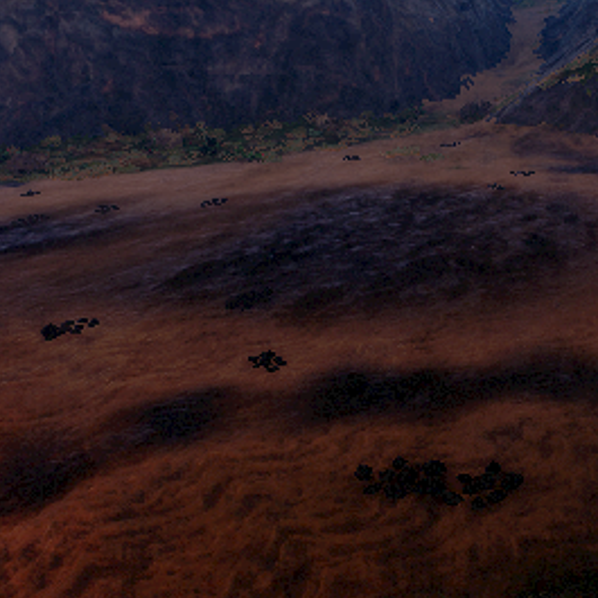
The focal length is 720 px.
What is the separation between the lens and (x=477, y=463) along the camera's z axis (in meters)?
6.50

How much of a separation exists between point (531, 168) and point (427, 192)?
3482 millimetres

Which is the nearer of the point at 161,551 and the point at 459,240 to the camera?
the point at 161,551

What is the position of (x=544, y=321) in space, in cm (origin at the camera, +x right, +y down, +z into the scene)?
(339, 31, 955)

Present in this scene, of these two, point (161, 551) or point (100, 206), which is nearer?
point (161, 551)

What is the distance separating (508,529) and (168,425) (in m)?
3.89

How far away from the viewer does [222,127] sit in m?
27.7

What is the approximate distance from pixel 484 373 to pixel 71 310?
695 cm

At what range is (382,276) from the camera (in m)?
12.1

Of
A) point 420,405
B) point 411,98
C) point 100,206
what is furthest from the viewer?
point 411,98

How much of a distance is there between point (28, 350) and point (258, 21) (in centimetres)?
2191

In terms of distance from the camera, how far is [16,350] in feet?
35.8

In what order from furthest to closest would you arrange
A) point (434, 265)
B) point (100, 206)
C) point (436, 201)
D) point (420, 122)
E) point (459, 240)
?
point (420, 122)
point (100, 206)
point (436, 201)
point (459, 240)
point (434, 265)

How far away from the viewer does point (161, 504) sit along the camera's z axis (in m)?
6.51

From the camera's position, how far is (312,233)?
15.0 metres

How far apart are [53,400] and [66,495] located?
2435mm

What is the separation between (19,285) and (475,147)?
44.7 ft

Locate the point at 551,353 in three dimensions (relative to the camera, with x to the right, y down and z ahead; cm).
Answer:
(316, 67, 860)

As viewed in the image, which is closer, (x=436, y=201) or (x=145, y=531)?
(x=145, y=531)

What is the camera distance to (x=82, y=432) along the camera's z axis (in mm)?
8077

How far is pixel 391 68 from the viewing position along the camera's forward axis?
99.0ft

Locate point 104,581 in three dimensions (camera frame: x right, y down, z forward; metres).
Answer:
(-1.46, 2.20, 5.66)

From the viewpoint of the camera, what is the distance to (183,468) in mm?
7031
